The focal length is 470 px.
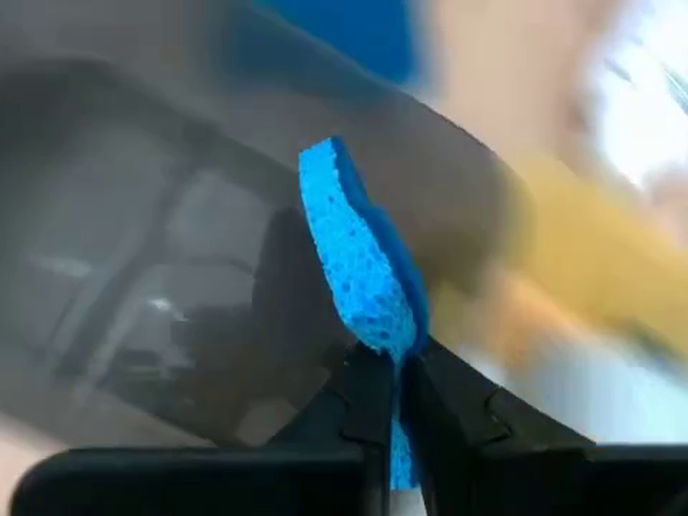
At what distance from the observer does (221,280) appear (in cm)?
20.0

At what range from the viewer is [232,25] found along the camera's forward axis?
213 mm

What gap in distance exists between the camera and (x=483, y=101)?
250 millimetres

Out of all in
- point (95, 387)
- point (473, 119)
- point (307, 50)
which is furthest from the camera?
point (473, 119)

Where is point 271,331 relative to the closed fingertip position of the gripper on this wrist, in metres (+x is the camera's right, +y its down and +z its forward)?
(-0.042, 0.012, 0.093)

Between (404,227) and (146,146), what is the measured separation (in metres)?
0.12

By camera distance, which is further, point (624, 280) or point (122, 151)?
point (624, 280)

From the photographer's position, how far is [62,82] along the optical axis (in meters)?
0.19

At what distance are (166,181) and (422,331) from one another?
0.482 ft

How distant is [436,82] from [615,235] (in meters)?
0.13

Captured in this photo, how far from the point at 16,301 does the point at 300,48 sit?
162 millimetres

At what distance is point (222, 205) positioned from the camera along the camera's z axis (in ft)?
0.67

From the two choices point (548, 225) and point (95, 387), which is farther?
point (548, 225)

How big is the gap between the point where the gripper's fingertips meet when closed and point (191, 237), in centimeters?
12.2

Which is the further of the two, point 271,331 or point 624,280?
point 624,280

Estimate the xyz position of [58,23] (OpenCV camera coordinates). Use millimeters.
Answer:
(-117, -96, 191)

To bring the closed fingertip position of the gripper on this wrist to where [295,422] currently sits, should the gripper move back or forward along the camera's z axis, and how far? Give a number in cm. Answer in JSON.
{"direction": "back", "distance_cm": 4.4}

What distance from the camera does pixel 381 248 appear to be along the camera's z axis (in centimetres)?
10.0

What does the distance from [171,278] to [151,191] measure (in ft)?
0.13

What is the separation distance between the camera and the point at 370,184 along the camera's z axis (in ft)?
0.73

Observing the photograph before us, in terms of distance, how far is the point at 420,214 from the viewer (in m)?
0.23

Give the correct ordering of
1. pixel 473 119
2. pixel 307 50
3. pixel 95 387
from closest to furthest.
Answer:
pixel 95 387 → pixel 307 50 → pixel 473 119

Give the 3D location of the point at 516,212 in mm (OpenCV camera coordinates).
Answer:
(91, -24, 245)

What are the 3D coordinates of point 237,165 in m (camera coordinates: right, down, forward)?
(-0.048, -0.041, 0.209)

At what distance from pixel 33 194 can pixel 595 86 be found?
295 millimetres

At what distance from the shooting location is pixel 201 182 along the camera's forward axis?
8.05 inches

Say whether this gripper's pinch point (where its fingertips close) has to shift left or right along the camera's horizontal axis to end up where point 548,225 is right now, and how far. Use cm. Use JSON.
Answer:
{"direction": "right", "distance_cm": 9.9}
